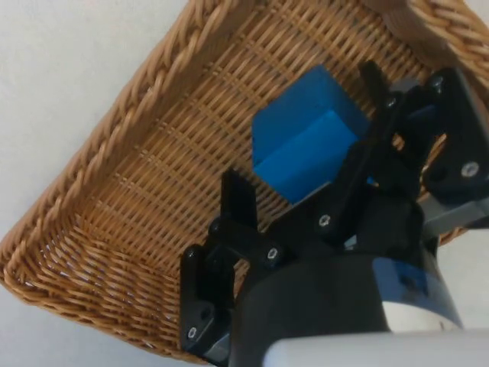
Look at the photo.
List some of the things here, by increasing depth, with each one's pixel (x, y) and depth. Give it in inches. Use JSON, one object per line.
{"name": "blue cube", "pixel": [302, 140], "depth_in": 8.7}
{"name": "brown wicker basket", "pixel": [101, 248], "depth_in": 13.6}

